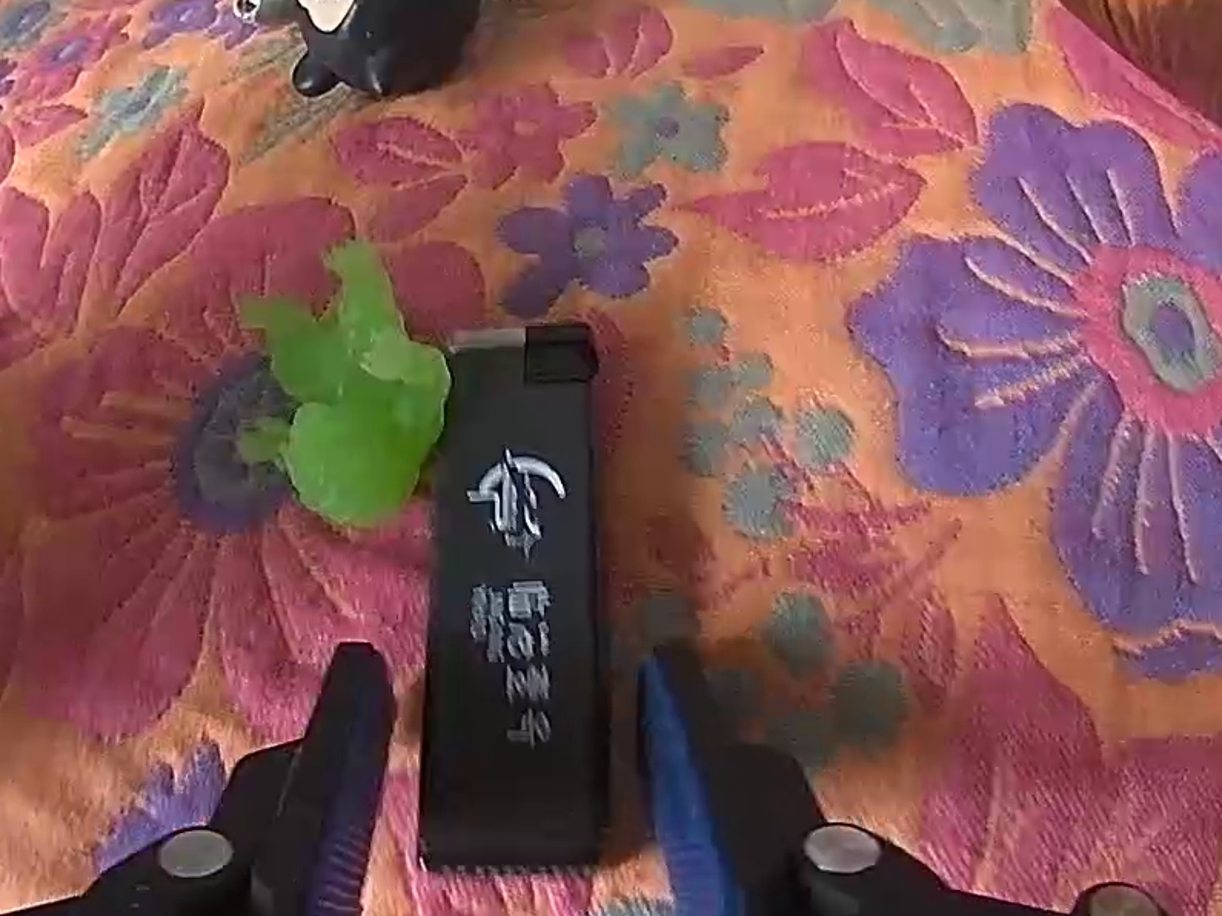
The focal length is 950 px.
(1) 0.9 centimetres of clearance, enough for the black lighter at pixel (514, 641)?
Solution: No.
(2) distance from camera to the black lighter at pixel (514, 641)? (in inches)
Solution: 4.7 inches.
